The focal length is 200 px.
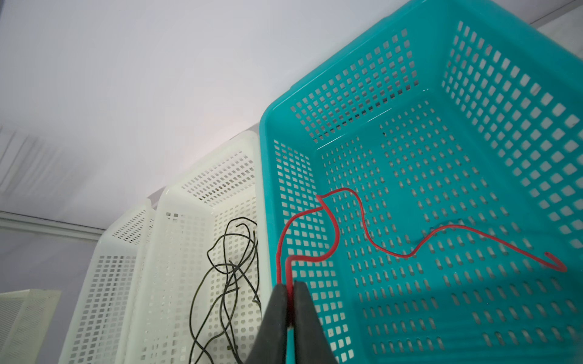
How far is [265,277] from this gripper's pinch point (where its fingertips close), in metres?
0.123

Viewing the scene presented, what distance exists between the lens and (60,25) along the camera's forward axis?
0.214 metres

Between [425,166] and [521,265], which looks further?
[425,166]

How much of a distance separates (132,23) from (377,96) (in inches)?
12.16

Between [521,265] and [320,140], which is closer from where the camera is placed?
[521,265]

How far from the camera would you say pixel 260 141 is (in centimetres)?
29.1

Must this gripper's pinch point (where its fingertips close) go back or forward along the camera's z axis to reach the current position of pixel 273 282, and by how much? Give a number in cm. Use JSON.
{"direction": "forward", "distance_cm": 10.4}

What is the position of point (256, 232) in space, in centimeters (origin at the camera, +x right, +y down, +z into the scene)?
(-5.7, 9.5, 36.6)

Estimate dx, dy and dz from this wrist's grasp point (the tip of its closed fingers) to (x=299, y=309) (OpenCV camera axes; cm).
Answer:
(0.5, -0.5, -2.0)

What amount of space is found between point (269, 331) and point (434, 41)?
1.028 feet

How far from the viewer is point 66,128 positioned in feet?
1.059

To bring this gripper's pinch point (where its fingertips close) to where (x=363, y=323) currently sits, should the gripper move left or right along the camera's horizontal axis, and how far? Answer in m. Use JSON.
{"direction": "right", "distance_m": 0.086}

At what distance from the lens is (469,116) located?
230 mm

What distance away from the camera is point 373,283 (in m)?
0.244

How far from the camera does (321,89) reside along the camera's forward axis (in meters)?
0.286

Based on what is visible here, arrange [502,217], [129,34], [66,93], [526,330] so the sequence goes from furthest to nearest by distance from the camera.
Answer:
[66,93], [129,34], [502,217], [526,330]

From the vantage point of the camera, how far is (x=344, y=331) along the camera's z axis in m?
0.220

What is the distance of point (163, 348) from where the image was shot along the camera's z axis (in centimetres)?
31.4

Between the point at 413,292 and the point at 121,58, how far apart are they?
418 millimetres

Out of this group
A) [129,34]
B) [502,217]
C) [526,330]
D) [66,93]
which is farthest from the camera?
[66,93]

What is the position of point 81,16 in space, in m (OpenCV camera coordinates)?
(-0.211, -0.153, 0.209)

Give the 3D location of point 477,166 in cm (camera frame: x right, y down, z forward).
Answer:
(20.8, -1.0, 22.4)

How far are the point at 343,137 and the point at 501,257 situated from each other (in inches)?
8.79

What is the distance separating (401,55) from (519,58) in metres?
0.120

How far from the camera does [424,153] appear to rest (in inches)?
10.22

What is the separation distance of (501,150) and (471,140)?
0.035 meters

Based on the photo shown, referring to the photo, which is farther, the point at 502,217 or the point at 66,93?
the point at 66,93
